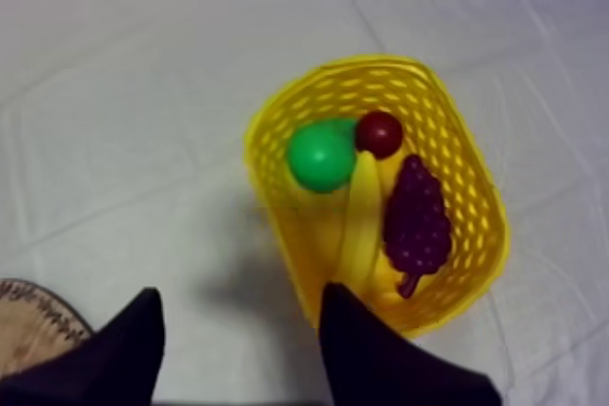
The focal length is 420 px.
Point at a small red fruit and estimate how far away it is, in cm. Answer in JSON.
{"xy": [378, 132], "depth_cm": 37.2}
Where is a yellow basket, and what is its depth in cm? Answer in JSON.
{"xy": [361, 83], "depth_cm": 36.0}
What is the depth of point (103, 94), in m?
0.465
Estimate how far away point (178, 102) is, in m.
0.450
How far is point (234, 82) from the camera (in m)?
0.446
